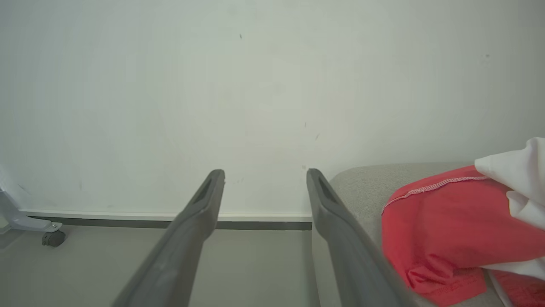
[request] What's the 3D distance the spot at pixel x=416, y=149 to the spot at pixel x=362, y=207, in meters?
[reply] 0.346 meters
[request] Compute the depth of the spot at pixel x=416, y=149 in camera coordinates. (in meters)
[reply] 0.556 meters
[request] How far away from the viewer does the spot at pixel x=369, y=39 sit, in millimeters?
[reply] 441 millimeters
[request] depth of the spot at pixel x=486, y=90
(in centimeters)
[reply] 46.6 centimeters
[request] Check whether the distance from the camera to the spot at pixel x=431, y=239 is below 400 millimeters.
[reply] Yes
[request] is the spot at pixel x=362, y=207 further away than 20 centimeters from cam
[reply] Yes
